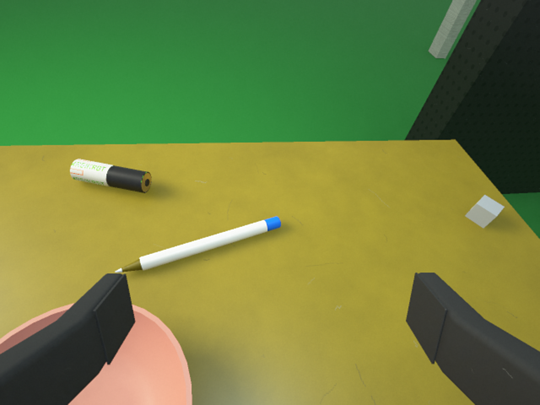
### what depth is the battery at pixel (110, 175) at
[inches]
Roughly 10.8 in.

### Work out how far point (289, 18) is from the camera's viewpoint. [inches]
Maybe 95.5 in.

### Work out which of point (234, 128) and the cube at pixel (484, 211) is closer to the camera.
The cube at pixel (484, 211) is in front.

### Point (369, 205) and the pen at pixel (202, 245): which of them is farther from the lens?
It would be point (369, 205).

